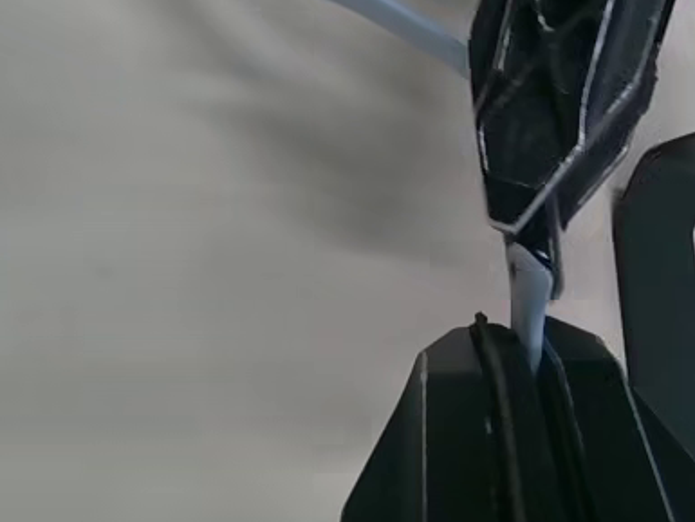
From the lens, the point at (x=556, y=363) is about 7.3 centimetres away.
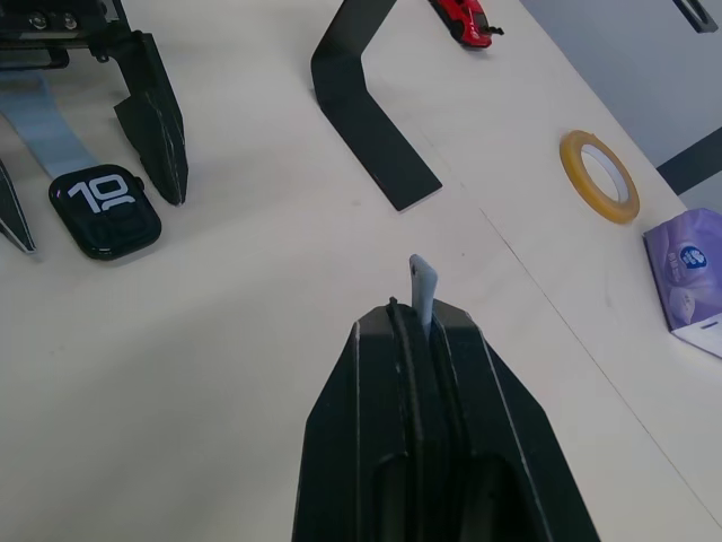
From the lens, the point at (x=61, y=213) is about 17.9 centimetres away.
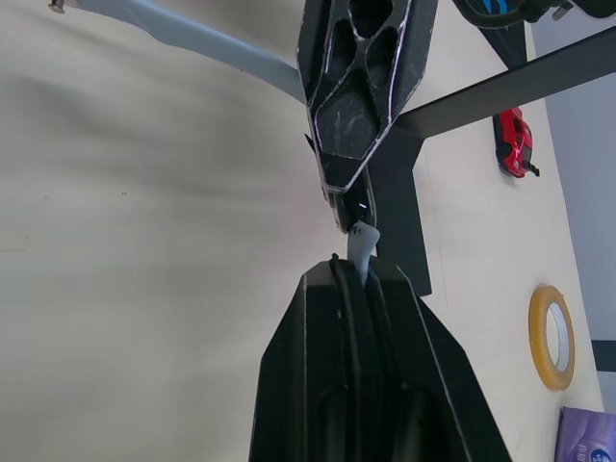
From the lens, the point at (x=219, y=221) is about 16.4 centimetres away.
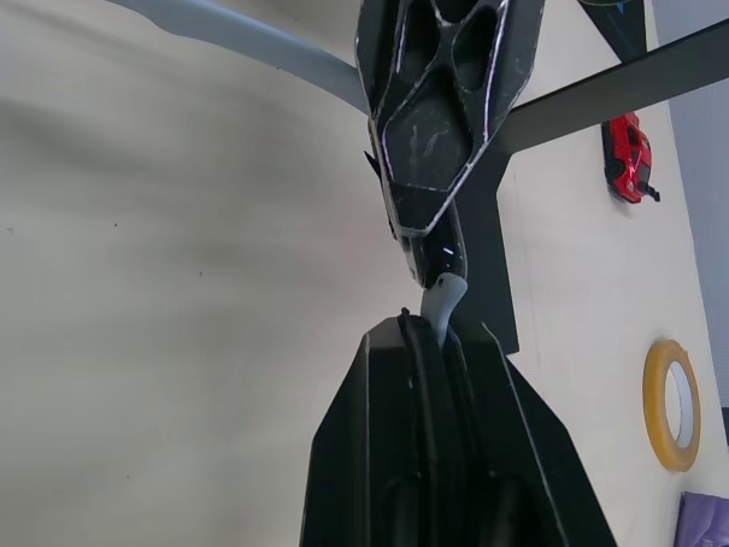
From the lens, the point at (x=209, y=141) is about 15.7 centimetres away.
